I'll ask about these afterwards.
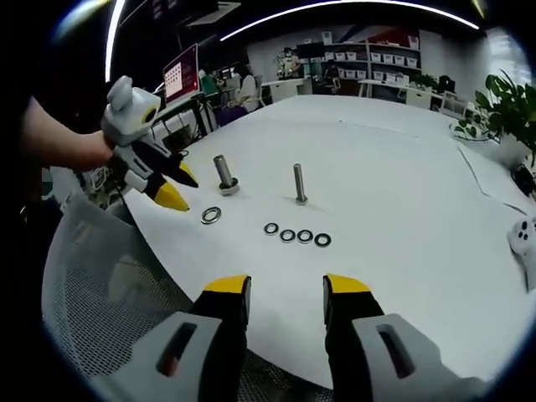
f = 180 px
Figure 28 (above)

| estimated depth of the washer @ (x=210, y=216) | 264 mm |
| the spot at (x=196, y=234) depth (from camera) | 240 mm |
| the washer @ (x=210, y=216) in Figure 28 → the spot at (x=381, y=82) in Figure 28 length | 3100 mm |
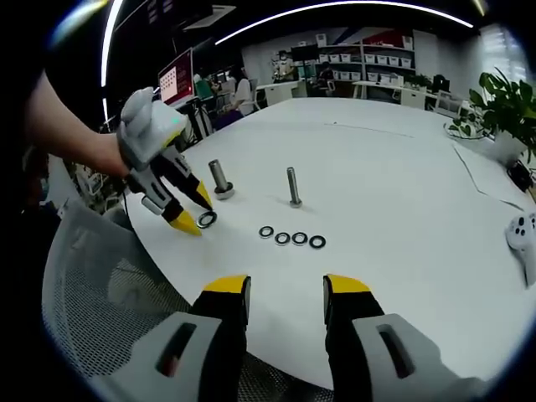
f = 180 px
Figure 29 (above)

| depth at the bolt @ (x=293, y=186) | 232 mm |
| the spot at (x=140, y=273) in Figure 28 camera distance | 191 mm |
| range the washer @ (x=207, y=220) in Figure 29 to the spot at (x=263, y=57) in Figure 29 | 5868 mm |
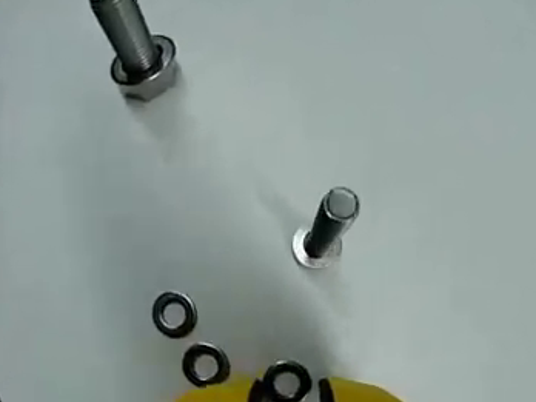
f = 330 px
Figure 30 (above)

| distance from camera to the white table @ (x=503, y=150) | 146 mm |
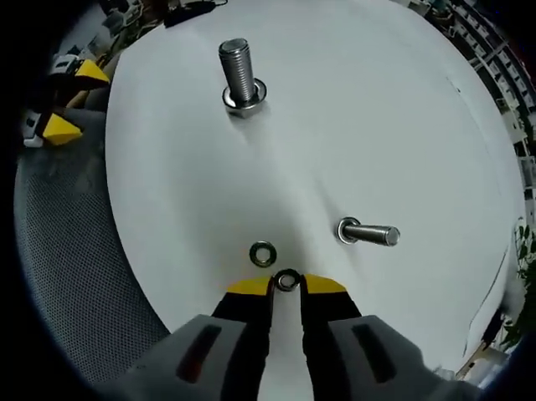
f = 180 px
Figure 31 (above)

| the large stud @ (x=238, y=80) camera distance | 98 mm |
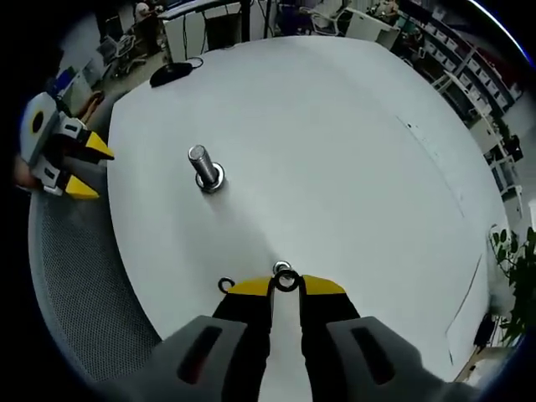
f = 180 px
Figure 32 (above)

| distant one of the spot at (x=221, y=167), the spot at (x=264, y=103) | the spot at (x=264, y=103) |
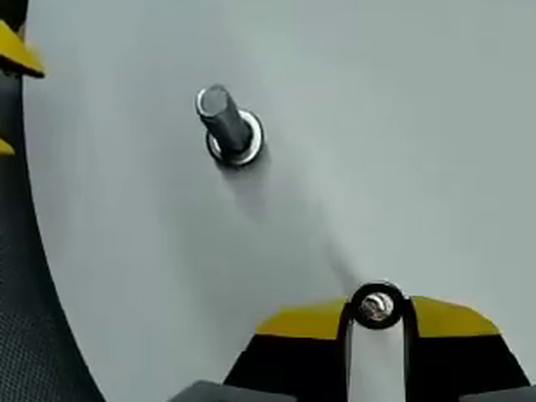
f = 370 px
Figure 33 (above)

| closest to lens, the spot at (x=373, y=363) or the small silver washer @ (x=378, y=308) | the small silver washer @ (x=378, y=308) |
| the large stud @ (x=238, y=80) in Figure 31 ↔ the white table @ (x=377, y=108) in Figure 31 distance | 133 mm |
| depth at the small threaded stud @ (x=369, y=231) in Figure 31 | 86 mm |
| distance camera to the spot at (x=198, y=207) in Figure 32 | 200 mm |
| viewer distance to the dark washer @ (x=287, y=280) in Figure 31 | 121 mm |
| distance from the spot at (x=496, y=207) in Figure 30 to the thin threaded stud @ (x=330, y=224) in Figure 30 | 115 mm |
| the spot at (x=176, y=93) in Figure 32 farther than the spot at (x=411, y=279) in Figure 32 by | 83 mm |
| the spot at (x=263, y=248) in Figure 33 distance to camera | 226 mm |
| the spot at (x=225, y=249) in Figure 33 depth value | 229 mm |
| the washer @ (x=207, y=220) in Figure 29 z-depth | 263 mm |
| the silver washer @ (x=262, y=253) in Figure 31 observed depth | 124 mm |
